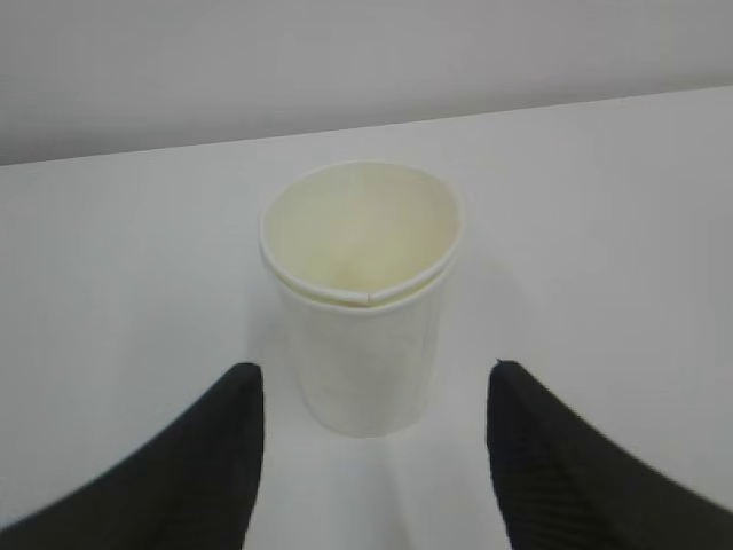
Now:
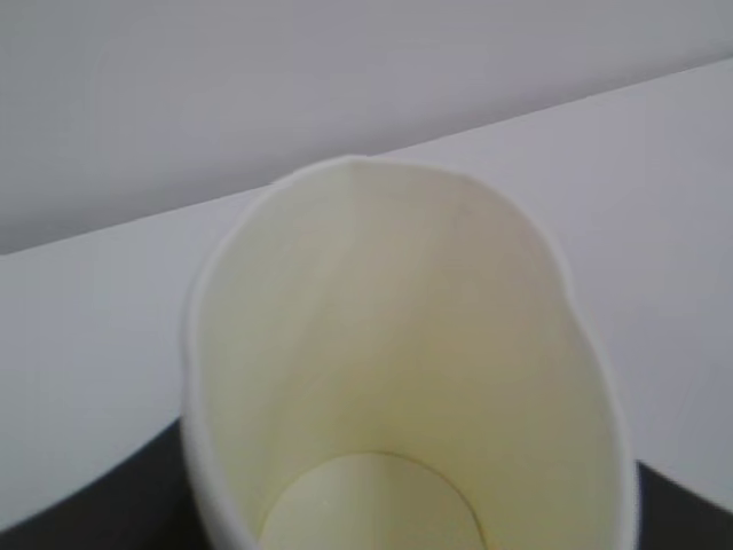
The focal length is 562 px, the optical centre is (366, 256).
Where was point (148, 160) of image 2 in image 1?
[393, 79]
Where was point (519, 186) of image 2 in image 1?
[705, 136]
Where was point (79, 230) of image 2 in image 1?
[339, 126]
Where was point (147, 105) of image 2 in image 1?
[401, 36]
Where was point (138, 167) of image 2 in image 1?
[385, 84]
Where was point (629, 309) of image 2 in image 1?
out of view
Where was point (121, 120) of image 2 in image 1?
[382, 46]
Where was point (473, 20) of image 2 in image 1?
out of view
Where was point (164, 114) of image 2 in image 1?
[412, 44]
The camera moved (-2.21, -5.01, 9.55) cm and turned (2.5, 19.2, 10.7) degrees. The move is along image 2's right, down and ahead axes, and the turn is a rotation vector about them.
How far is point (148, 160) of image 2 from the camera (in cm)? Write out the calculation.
Same point in image 1: (393, 79)
Lens distortion: small
Corrected for the turn = (393, 79) rotated by (-2.5, -19.2, -10.7) degrees = (169, 114)
Parallax in y = 114 - 160 = -46 px
Pixels from centre = 114 - 256 = -142 px
Depth = (focal length * move down - pixels from centre * move ahead) / parallax = (562 * (-5.01) - (-142) * 9.55) / (-46) = (-2815.62 - (-1356.1)) / (-46) = -1459.52 / (-46) = 31.7 cm
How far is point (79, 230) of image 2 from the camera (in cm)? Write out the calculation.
Same point in image 1: (339, 126)
Lens distortion: small
Corrected for the turn = (339, 126) rotated by (-2.5, -19.2, -10.7) degrees = (118, 168)
Parallax in y = 168 - 230 = -62 px
Pixels from centre = 168 - 256 = -88 px
Depth = (focal length * move down - pixels from centre * move ahead) / parallax = (562 * (-5.01) - (-88) * 9.55) / (-62) = (-2815.62 - (-840.4)) / (-62) = -1975.22 / (-62) = 31.9 cm
